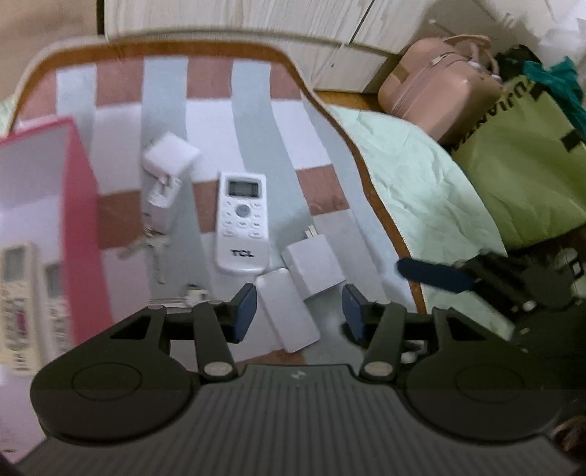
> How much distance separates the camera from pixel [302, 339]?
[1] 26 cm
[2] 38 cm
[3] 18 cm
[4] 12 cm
1
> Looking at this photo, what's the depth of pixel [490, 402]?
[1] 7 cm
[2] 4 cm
2
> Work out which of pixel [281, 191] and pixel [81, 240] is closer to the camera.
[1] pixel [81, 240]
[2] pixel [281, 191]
1
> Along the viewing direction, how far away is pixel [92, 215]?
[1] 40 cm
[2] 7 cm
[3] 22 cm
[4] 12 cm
3
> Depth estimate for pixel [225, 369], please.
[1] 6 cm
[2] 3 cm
1
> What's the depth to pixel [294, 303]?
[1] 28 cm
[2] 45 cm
1
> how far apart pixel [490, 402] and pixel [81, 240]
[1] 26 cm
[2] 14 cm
1
